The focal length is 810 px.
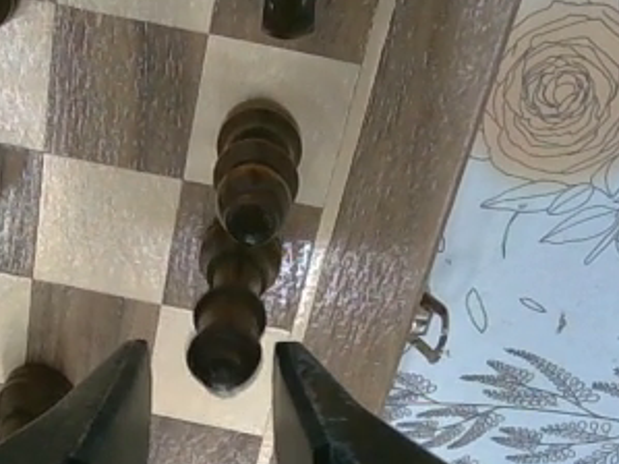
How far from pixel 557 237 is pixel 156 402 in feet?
0.341

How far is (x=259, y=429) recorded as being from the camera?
0.195 meters

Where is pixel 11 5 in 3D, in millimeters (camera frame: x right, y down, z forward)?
(-56, -43, 148)

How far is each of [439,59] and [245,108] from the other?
38 millimetres

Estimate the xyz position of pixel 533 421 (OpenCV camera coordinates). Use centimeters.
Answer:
(6.0, 5.1, 22.4)

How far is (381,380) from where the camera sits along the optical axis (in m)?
0.189

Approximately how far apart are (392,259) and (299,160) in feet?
0.104

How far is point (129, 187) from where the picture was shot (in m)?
0.168

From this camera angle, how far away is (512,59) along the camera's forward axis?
18.4 centimetres

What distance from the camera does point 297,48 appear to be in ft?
0.516

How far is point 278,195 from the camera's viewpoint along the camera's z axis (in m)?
0.130

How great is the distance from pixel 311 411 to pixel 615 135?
4.61 inches

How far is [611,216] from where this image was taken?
0.199 meters

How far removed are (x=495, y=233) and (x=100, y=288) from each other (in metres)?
0.095

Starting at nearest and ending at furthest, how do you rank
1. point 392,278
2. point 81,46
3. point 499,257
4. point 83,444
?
point 83,444 < point 81,46 < point 392,278 < point 499,257

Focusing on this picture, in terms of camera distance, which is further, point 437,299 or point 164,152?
point 437,299

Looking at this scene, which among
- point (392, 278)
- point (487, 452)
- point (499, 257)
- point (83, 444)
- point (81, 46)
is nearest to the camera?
point (83, 444)

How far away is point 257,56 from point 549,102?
2.75 inches

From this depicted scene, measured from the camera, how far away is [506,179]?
0.640 ft

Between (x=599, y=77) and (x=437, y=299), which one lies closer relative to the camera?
(x=599, y=77)

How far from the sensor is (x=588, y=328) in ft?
0.695

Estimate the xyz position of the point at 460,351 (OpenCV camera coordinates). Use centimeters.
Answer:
(3.9, 3.1, 21.4)

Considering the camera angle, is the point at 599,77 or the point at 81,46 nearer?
the point at 81,46
